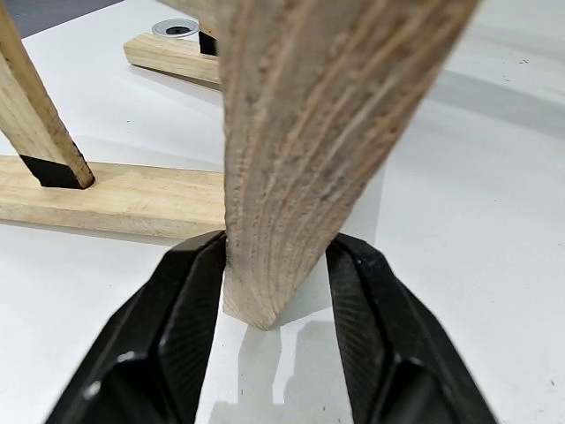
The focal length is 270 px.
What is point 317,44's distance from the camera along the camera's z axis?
65mm

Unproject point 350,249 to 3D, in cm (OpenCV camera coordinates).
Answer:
(1.9, 0.7, 7.5)

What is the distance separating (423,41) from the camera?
0.062m

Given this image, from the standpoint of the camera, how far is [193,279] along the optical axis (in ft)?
0.222

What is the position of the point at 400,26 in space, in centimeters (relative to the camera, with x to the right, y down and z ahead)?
(2.5, -4.3, 5.8)

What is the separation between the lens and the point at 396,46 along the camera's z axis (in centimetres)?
6.1

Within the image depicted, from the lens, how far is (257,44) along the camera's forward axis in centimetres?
7.7

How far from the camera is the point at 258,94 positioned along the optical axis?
0.249 ft

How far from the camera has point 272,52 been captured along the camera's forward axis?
7.4 centimetres

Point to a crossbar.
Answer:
(106, 199)

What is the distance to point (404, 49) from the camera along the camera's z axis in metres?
0.066
